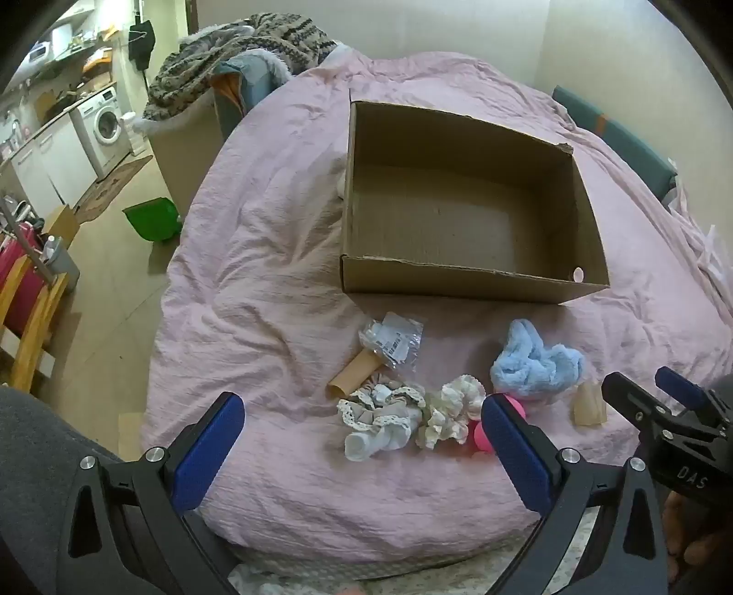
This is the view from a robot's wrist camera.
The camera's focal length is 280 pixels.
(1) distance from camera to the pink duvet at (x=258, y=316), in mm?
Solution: It's about 259 millimetres away.
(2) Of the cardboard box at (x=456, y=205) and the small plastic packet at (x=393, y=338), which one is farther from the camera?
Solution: It's the cardboard box.
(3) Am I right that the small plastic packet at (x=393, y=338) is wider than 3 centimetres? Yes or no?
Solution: Yes.
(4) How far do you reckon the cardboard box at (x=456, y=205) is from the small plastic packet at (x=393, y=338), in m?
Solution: That's roughly 0.203 metres.
